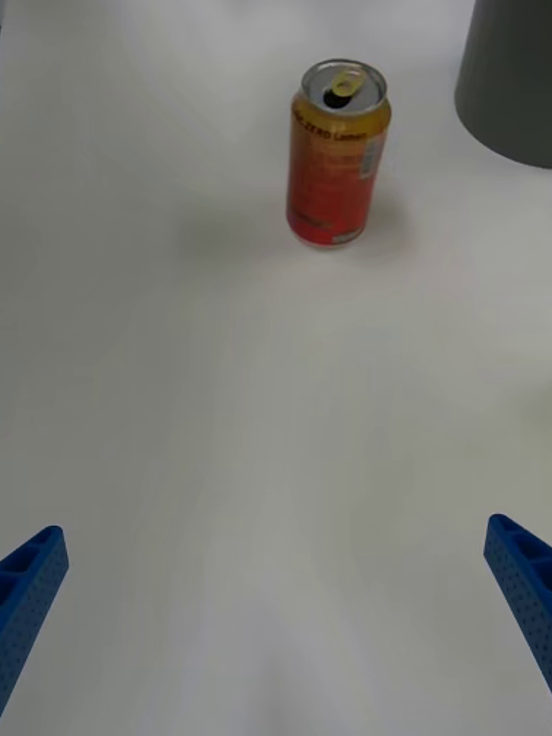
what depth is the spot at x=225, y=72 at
Approximately 55.2 cm.
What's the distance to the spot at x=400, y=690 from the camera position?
Roughly 30.7 cm.
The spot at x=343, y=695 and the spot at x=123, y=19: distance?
About 62.8 cm apart.
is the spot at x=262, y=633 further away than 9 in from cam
Yes.
